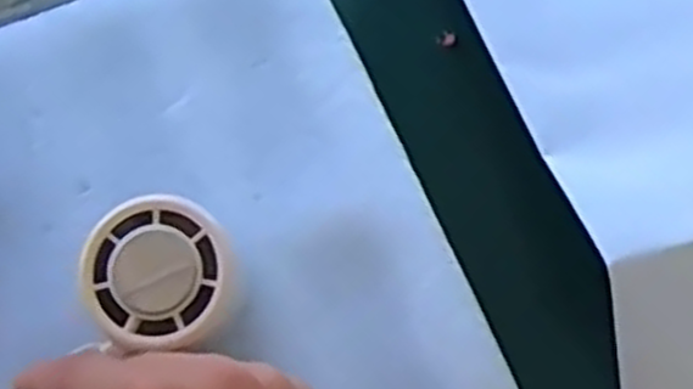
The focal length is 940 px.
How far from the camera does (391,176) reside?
0.407 m

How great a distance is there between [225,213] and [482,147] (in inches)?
5.29

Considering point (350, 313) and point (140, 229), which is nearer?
point (140, 229)

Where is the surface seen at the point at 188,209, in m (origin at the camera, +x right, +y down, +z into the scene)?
(-0.057, 0.005, 0.338)

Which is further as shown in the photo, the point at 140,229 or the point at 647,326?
the point at 647,326

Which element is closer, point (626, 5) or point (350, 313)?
point (350, 313)

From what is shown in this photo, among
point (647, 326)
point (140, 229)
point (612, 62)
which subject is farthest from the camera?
point (612, 62)

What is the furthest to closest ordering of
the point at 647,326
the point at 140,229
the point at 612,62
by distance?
1. the point at 612,62
2. the point at 647,326
3. the point at 140,229

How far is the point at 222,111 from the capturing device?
0.413m

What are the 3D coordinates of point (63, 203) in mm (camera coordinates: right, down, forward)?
(-119, 4, 393)

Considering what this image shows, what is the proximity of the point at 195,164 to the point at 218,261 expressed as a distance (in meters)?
0.080

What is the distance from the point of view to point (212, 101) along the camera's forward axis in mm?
414

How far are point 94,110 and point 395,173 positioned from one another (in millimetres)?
136

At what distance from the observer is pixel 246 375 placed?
304mm

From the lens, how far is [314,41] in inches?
16.69

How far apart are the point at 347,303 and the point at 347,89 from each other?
0.096 m

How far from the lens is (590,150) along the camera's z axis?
1.301ft

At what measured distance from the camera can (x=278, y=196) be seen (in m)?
0.401

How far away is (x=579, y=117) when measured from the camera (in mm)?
406

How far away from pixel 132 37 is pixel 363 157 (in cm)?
12.0

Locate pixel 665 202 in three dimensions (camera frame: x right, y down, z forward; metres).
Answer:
(0.126, 0.003, 0.380)

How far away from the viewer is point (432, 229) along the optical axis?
402 millimetres

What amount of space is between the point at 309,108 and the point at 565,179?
11.4cm
